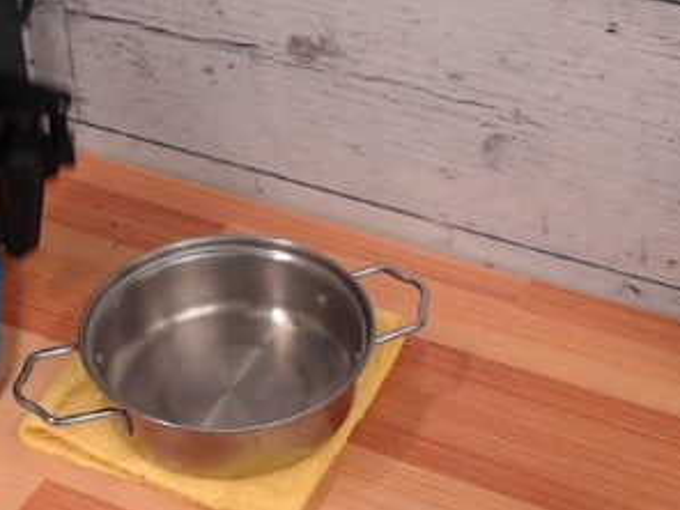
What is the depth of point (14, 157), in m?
0.486
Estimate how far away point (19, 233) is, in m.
0.513
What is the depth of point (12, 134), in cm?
48.7
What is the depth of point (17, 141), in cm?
48.9
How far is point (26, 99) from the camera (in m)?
0.481
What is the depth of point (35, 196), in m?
0.498
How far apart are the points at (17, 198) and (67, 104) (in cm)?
4.0
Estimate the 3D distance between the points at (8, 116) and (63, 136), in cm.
2.3
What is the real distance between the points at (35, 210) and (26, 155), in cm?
2.4
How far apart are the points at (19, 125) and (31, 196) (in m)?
0.025
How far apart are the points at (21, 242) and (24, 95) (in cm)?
5.8
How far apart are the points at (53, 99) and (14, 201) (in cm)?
4.0
